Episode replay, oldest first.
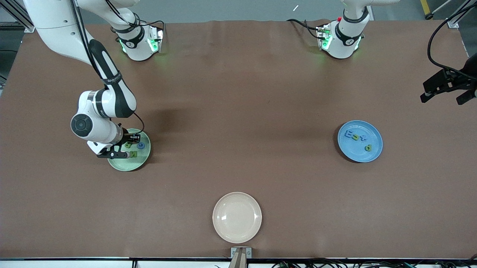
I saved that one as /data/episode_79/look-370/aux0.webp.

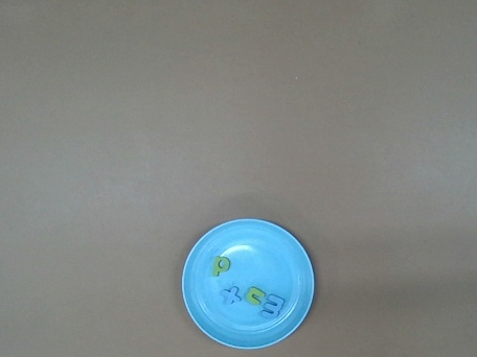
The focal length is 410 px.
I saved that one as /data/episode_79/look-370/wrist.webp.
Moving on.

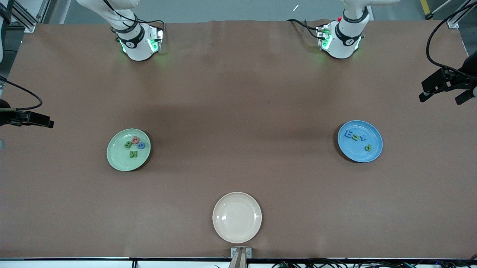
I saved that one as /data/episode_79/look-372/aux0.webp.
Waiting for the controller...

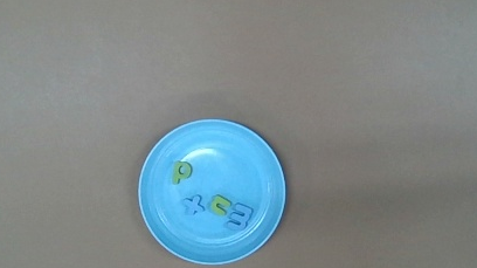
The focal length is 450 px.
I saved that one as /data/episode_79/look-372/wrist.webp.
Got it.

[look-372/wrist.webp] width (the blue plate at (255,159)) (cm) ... 20
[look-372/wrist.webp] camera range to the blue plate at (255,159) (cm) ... 63
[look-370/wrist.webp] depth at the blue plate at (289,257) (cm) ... 63
